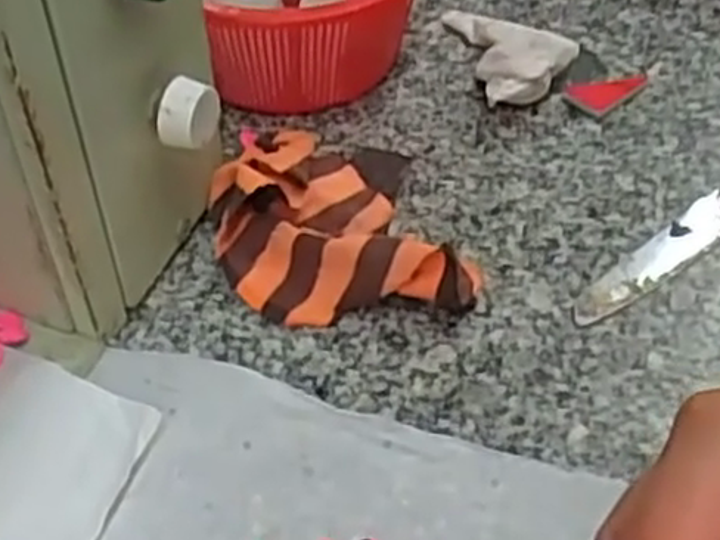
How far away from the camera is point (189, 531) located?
1.165 ft

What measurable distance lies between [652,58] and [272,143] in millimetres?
202

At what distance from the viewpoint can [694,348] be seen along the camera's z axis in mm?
411

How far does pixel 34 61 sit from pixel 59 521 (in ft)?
0.497

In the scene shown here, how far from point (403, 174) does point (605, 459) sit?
0.534 ft

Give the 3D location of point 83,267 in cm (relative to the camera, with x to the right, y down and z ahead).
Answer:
(-9.9, -0.1, 37.0)

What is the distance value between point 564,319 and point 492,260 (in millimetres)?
41

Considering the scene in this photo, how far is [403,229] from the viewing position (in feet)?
1.500

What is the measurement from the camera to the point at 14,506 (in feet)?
1.135

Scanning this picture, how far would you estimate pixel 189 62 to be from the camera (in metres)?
0.399

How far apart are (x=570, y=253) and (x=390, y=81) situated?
0.451 ft

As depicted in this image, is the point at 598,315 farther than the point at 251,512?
Yes

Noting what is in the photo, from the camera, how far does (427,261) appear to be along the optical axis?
1.326 feet

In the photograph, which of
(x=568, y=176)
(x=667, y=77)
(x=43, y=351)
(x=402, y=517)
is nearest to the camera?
(x=402, y=517)

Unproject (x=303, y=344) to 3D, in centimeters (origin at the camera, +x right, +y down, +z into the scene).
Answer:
(-2.2, 2.9, 41.2)

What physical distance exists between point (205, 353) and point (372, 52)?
193 mm

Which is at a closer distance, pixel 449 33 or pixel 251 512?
pixel 251 512

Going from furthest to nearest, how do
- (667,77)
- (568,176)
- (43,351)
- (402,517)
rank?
(667,77) > (568,176) > (43,351) > (402,517)

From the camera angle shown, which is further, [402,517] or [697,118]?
[697,118]

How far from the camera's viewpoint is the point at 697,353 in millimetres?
409

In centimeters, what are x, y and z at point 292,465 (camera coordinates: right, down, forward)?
(-2.4, 6.9, 37.1)

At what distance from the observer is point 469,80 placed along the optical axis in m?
0.523

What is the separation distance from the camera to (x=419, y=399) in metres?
0.393
